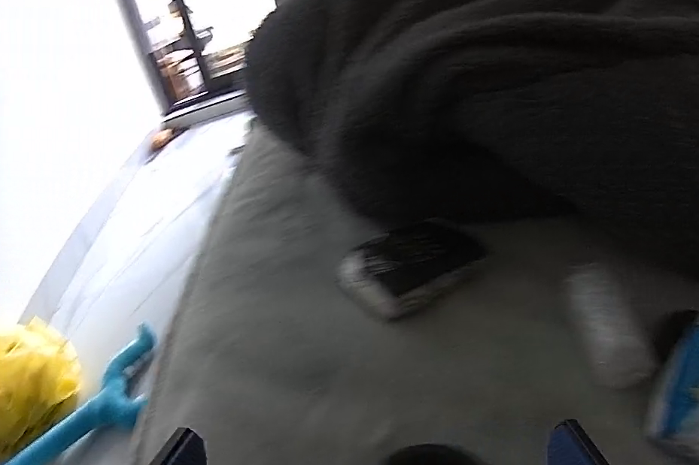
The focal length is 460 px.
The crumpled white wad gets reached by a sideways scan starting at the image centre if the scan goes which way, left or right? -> right
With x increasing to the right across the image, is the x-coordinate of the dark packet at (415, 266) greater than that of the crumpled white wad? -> no
